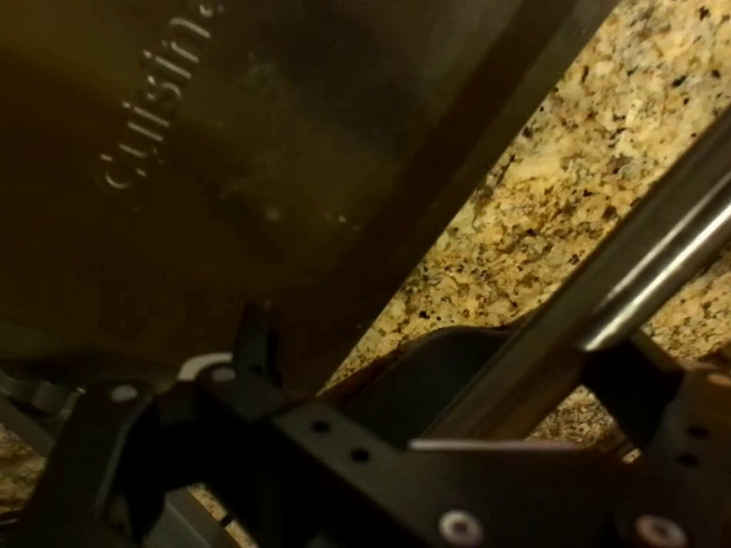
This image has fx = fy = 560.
distance from camera to pixel (536, 219) (millimeters) = 395
pixel (566, 273) or pixel (519, 478) nearer camera = pixel (519, 478)
pixel (537, 227) or pixel (335, 418) in front = pixel (335, 418)
viewer distance to pixel (272, 495) (millimeters) = 97
depth to pixel (566, 228) (millimeters) = 405
Distance (pixel (536, 219), pixel (566, 228)) (millimeters) = 26
